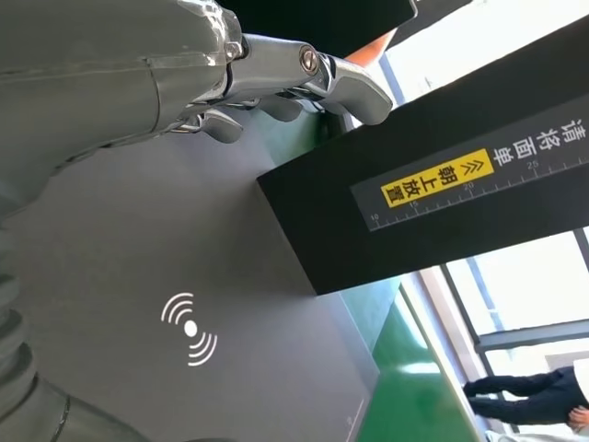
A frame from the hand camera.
In this image, the depth of the surface at (570,46) is roughly 274 mm.
Of the surface at (551,49) and the surface at (40,348), the one sitting further away is the surface at (551,49).
The estimated depth of the surface at (579,36) from the camera is 270 mm.
distance from the surface at (40,348) to the surface at (579,36) is roughly 386 mm
From the look of it, the surface at (582,78) is 276 mm from the camera.
Measured point to point, the surface at (570,46) and the surface at (582,78) are 24 mm apart.
